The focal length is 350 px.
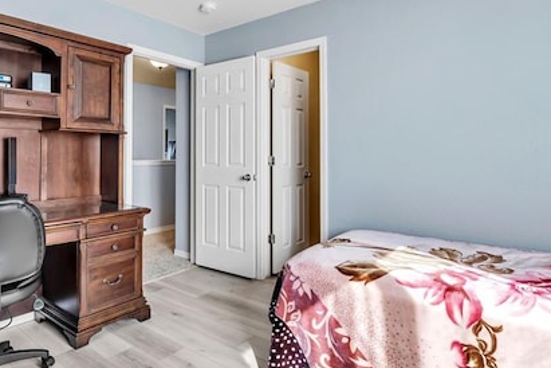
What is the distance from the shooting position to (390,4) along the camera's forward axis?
266 cm

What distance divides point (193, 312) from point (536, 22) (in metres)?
3.07

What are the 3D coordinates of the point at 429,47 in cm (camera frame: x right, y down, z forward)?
(113, -101, 252)

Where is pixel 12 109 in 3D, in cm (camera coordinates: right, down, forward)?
(-170, -49, 222)

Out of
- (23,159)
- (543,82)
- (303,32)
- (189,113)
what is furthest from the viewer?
(189,113)

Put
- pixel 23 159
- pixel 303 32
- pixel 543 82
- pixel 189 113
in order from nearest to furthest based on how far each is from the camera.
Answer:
pixel 543 82 → pixel 23 159 → pixel 303 32 → pixel 189 113

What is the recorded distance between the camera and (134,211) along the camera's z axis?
8.37 feet

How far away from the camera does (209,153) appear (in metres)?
3.69

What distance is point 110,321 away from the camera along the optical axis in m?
2.42

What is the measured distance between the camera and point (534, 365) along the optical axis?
1.39 metres

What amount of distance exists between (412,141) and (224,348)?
1.94m

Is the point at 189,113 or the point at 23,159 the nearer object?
the point at 23,159

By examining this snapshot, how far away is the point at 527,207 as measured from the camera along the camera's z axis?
7.41 ft

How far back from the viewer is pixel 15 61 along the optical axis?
248 cm

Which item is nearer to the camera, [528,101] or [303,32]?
[528,101]

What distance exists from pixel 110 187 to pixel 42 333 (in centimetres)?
109

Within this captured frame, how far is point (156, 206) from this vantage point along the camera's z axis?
554 centimetres

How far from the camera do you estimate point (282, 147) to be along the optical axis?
3620 mm

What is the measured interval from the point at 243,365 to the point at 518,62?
98.8 inches

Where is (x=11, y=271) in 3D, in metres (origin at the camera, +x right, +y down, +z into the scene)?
(-1.33, 0.43, 1.78)

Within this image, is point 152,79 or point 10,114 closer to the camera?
point 10,114

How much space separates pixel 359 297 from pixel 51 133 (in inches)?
98.6

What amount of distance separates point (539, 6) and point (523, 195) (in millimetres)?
1184
